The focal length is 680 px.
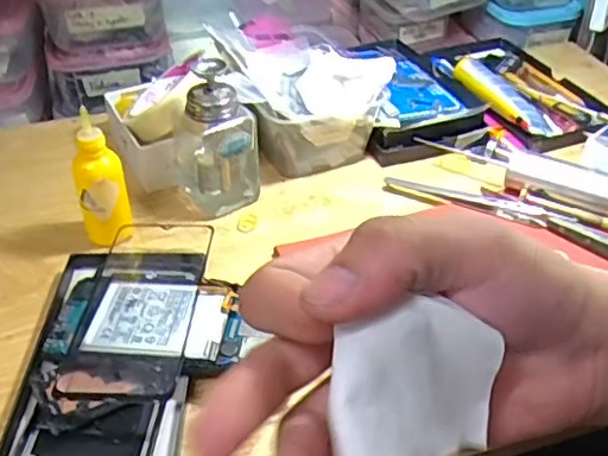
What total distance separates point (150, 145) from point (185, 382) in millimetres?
229

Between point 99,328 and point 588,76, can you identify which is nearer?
point 99,328

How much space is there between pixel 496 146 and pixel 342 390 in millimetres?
467

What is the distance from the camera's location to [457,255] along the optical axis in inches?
7.99

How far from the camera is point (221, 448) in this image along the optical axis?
7.47 inches

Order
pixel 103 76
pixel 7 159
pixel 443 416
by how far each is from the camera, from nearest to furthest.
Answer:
pixel 443 416, pixel 7 159, pixel 103 76

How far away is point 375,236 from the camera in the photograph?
0.635 feet

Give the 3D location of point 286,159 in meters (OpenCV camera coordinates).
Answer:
(-0.015, -0.060, 0.599)

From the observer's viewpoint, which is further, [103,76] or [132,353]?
[103,76]

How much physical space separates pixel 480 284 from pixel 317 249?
0.057m

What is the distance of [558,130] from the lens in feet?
2.080

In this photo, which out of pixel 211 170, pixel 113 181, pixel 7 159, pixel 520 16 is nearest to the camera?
pixel 113 181

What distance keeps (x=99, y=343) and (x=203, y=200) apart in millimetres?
166

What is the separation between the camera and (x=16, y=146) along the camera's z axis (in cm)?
64.4

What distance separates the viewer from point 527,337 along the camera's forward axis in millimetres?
220

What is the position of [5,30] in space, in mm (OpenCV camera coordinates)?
(-302, -200, 691)

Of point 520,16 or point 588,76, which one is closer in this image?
point 588,76

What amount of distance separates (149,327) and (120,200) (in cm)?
11.9

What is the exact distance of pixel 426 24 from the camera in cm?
87.3

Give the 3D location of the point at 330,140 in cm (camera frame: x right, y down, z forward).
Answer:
(2.3, -7.4, 58.1)

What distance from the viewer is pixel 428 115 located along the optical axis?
640mm

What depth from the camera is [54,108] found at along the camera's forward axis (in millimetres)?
781

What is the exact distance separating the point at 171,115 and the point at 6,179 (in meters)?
0.177
